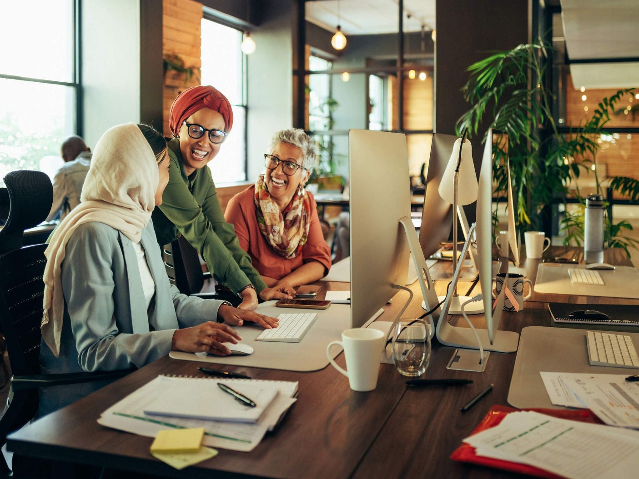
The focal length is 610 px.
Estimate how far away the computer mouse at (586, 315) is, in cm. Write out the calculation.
Edge pixels: (567, 315), (608, 316)
Actual span parallel to the image plane ≈ 12.5 cm
Span in the image = √((608 − 567)² + (316 − 315)²) = 41 px
Distance = focal length × actual span ÷ span in the image = 610 × 12.5 ÷ 41 = 186.0 cm
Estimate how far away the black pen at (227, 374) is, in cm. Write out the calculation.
Edge pixels: (197, 368), (250, 378)
Actual span parallel to the image plane ≈ 12.0 cm
Span in the image = √((250 − 197)² + (378 − 368)²) = 54 px
Distance = focal length × actual span ÷ span in the image = 610 × 12.0 ÷ 54 = 135.6 cm
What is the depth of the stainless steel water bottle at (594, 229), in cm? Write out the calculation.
Edge pixels: (594, 194), (593, 263)
Actual span parallel to the image plane ≈ 32.9 cm
Span in the image = √((594 − 593)² + (263 − 194)²) = 69 px
Distance = focal length × actual span ÷ span in the image = 610 × 32.9 ÷ 69 = 290.9 cm
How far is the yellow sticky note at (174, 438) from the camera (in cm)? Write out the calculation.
Edge pixels: (152, 442), (202, 439)
Actual span parallel to the image plane ≈ 8.3 cm
Span in the image = √((202 − 152)² + (442 − 439)²) = 50 px
Distance = focal length × actual span ÷ span in the image = 610 × 8.3 ÷ 50 = 101.3 cm
